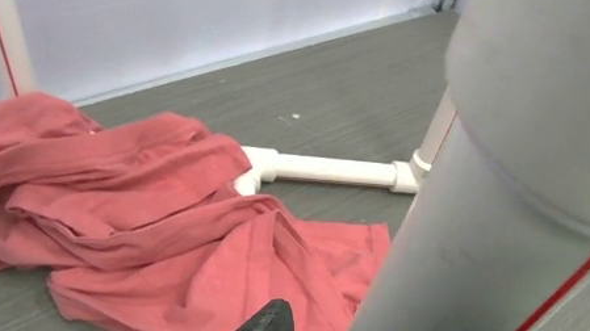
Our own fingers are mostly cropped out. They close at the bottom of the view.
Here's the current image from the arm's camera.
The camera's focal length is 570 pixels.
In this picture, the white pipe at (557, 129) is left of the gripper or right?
right
